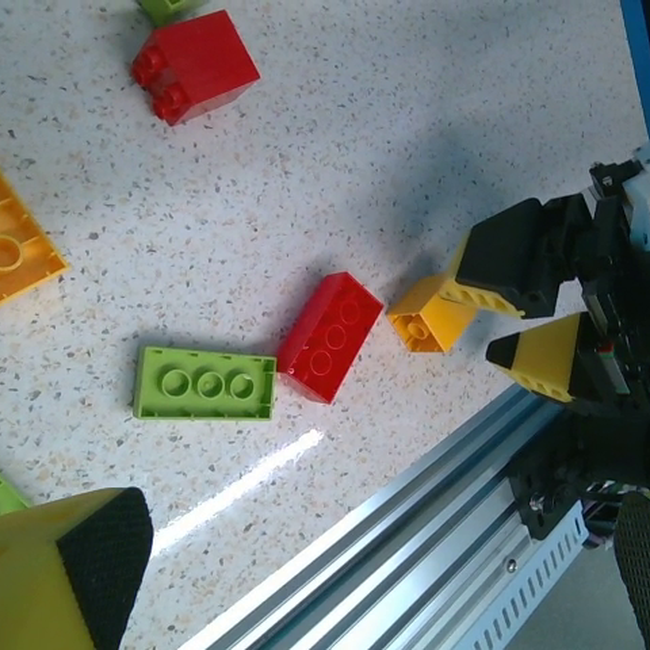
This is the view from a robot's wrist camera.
In the direction the gripper is pointing, how far off is the green lego @ (190, 385)? Reply in plain English.
=> Roughly 13.1 centimeters.
Compute the distance along the gripper's forward axis from the finger tips to the red lego @ (195, 67). Reply in plain English.
=> The red lego @ (195, 67): 18.1 centimeters.
What's the sideways correction so the jaws line up with the green lego @ (190, 385)? Reply in plain English.
=> My estimate is 8.7 centimeters to the left.
hmm, the red lego @ (195, 67)... left of my hand or right? Reply in plain English.
=> Left, that's it.
How far above or below the gripper's pointing line is the red lego @ (195, 67) in the wrist camera image? Reply in plain English.
=> 6.9 centimeters up relative to the gripper axis.
